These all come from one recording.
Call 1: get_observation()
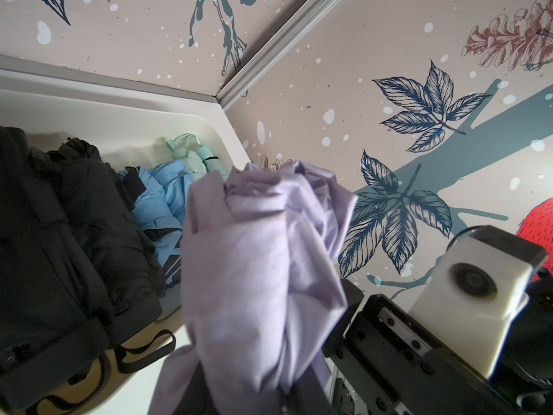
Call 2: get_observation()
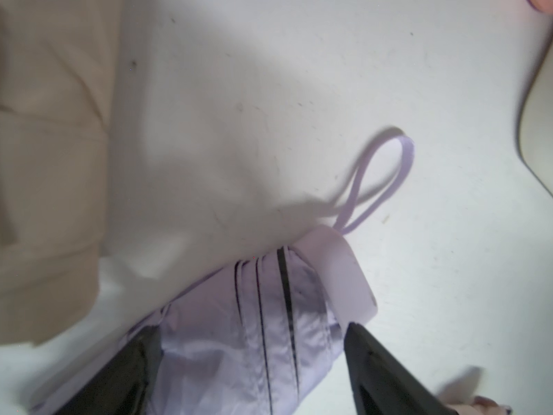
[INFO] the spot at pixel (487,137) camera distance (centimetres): 19.5
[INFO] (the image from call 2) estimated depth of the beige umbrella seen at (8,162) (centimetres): 4.2
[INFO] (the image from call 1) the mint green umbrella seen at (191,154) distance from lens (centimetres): 37.8
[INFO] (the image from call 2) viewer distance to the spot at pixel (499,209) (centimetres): 22.7
